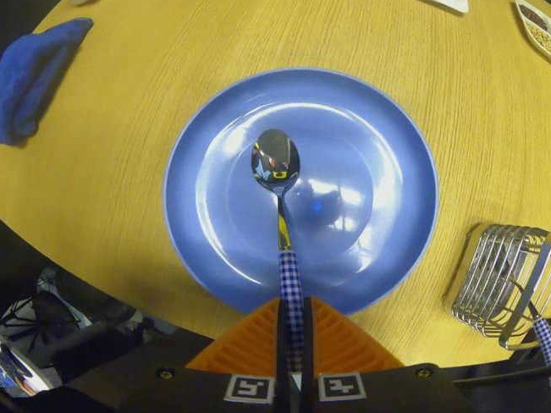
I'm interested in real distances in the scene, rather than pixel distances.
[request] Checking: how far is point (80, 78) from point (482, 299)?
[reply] Looks like 18.7 inches.
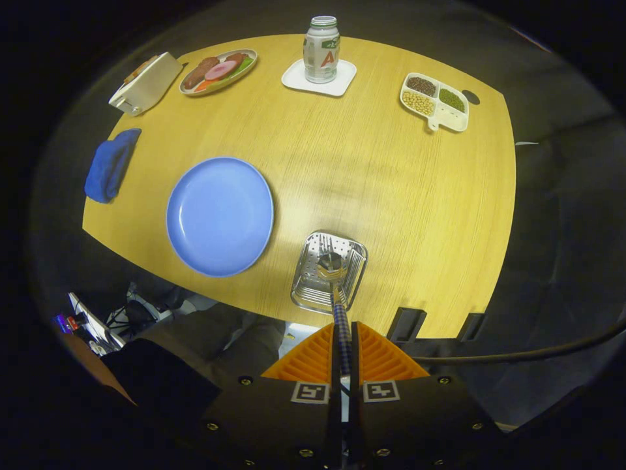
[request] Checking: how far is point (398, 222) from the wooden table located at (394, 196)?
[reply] Looks like 2.0 inches.
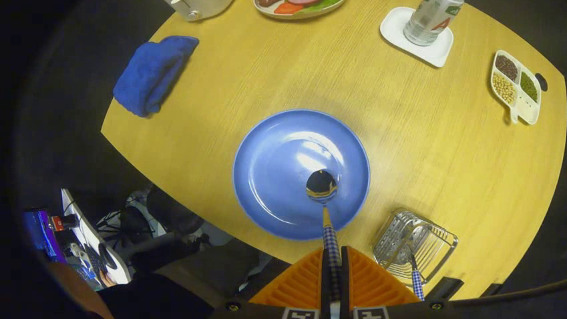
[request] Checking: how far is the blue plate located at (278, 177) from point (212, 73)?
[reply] Looks like 10.3 inches.
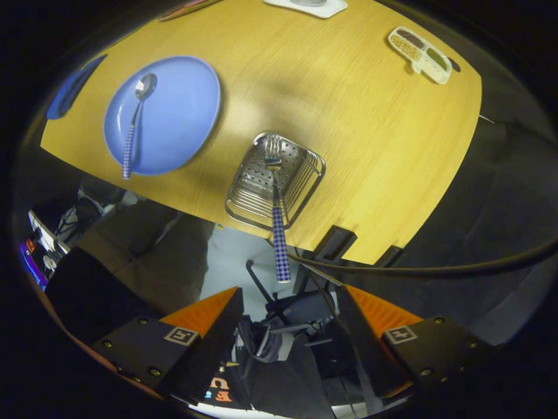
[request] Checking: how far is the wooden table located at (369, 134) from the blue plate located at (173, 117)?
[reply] Looks like 12.0 inches.
